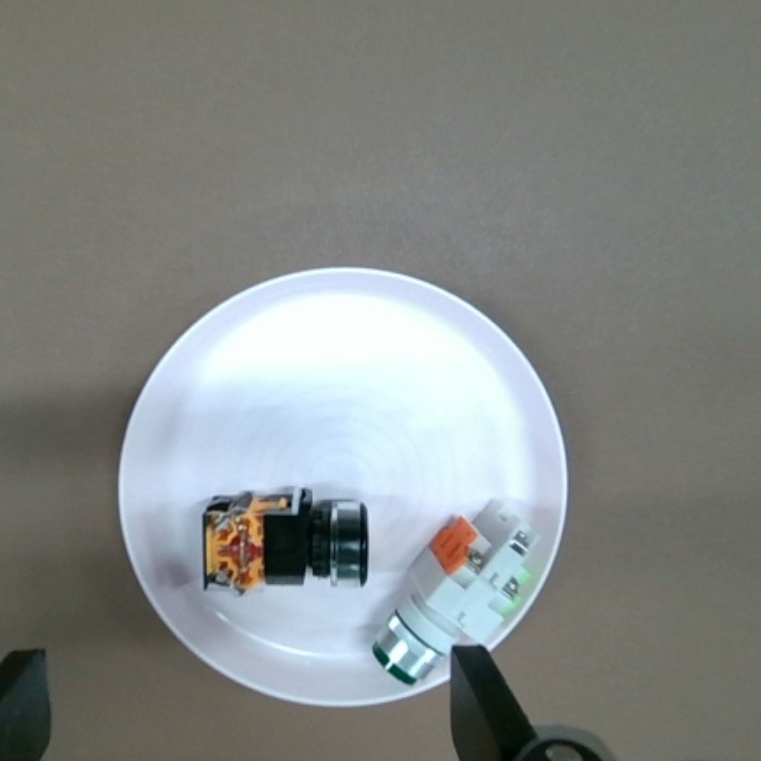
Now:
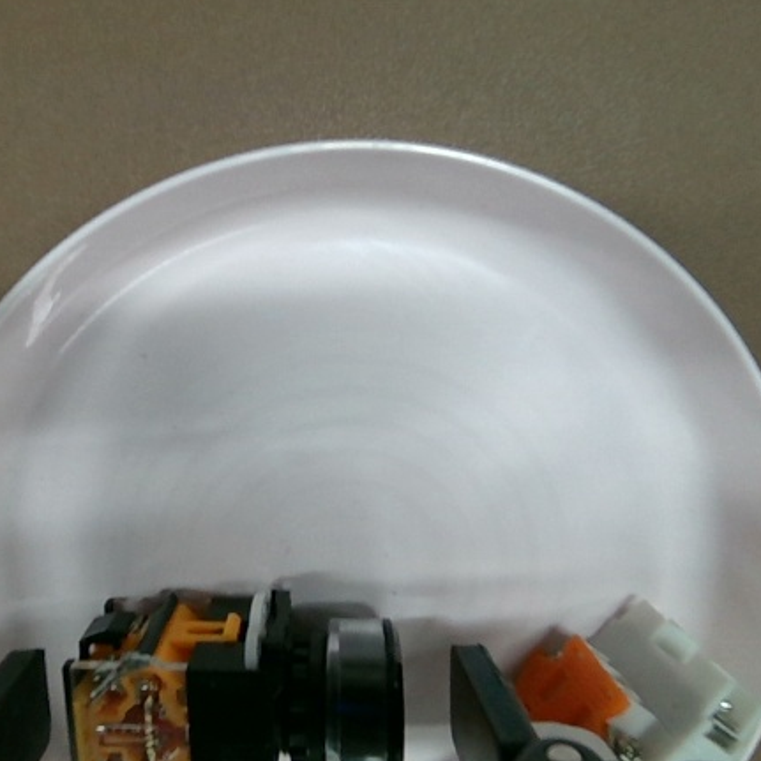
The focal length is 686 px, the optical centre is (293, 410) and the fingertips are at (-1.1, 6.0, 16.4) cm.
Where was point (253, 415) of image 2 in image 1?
[292, 398]
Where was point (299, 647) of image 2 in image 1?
[317, 513]
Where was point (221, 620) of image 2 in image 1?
[277, 500]
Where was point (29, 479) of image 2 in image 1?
[179, 434]
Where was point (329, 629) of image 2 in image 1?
[332, 506]
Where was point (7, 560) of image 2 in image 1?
[167, 474]
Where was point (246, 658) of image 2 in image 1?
[292, 510]
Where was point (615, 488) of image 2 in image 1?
[481, 440]
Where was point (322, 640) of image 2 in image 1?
[328, 511]
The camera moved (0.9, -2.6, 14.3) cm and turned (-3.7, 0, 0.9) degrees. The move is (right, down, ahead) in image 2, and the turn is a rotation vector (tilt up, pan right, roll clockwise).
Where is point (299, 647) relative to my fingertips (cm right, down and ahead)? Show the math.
Same point in image 1: (317, 513)
Lens distortion: small
Corrected for the turn = (317, 513) rotated by (3.7, 0, -0.9) degrees = (318, 468)
Shift in y = 468 - 647 = -179 px
Pixels from centre = 468 - 410 = 58 px
Depth = (focal length · move down - pixels from centre · move ahead) / shift = (686 · (-2.6) - 58 · 14.3) / (-179) = (-1783.6 - 829.4) / (-179) = -2613 / (-179) = 14.6 cm
Right of the camera = (x - centre x) · depth / focal length = (299 - 293) · 14.6 / 686 = 0.1 cm
Down from the camera = (y - centre y) · depth / focal length = (647 - 410) · 14.6 / 686 = 5.0 cm
Offset = (right, down, depth) - fingertips = (0.1, 5.0, 14.6) - (-1.1, 6.0, 16.4) = (1.2, -1.0, -1.8) cm
Is that point where the fingertips would close? maybe
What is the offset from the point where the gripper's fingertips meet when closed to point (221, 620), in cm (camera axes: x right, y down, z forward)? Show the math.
Same point in image 1: (277, 500)
Lens distortion: small
Corrected for the turn = (277, 500) rotated by (3.7, 0, -0.9) degrees = (278, 455)
Shift in y = 455 - 620 = -165 px
Pixels from centre = 455 - 410 = 45 px
Depth = (focal length · move down - pixels from centre · move ahead) / shift = (686 · (-2.6) - 45 · 14.3) / (-165) = (-1783.6 - 643.5) / (-165) = -2427.1 / (-165) = 14.7 cm
Right of the camera = (x - centre x) · depth / focal length = (221 - 293) · 14.7 / 686 = -1.5 cm
Down from the camera = (y - centre y) · depth / focal length = (620 - 410) · 14.7 / 686 = 4.5 cm
Offset = (right, down, depth) - fingertips = (-1.5, 4.5, 14.7) - (-1.1, 6.0, 16.4) = (-0.4, -1.5, -1.7) cm
Is that point where the fingertips would close? maybe
